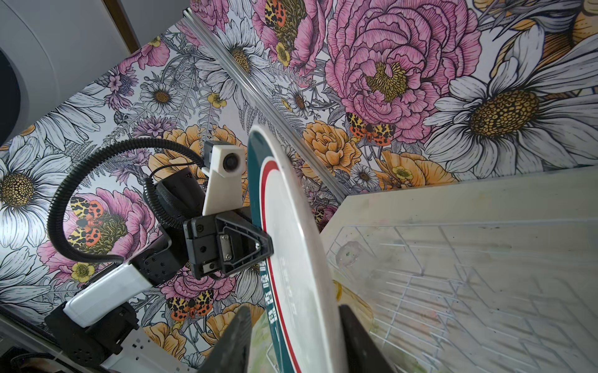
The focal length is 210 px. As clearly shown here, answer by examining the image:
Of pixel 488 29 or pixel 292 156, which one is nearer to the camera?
pixel 488 29

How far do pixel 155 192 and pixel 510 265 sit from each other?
1.788ft

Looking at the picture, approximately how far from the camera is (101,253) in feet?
2.229

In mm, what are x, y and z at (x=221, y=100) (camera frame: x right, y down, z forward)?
(-288, -364, 839)

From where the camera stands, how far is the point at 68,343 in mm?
336

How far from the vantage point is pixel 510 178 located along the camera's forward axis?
1.430ft

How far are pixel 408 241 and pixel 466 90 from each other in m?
0.319

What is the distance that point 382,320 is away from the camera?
42.4 cm

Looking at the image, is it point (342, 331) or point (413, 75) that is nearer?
point (342, 331)

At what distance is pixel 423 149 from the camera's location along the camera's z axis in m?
0.555

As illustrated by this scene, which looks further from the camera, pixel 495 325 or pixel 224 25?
pixel 224 25

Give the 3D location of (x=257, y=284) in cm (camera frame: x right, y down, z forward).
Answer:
(-14.7, 33.5, 85.8)

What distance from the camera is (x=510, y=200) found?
15.78 inches

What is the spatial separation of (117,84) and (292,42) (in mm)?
614

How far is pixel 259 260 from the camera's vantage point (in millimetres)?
205

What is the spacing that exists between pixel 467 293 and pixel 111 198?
0.973 m

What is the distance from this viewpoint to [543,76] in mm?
324
